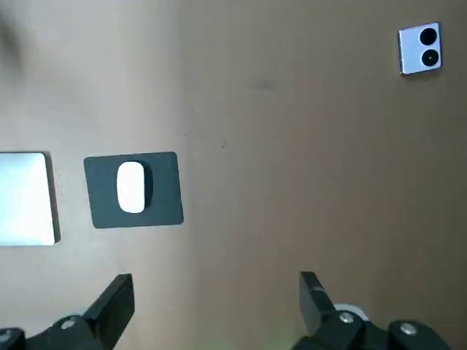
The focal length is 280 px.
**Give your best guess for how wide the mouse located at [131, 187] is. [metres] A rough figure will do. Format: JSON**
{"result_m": 0.06}

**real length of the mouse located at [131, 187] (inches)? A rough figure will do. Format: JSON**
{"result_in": 4}

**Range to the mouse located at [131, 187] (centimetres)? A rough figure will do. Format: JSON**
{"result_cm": 61}

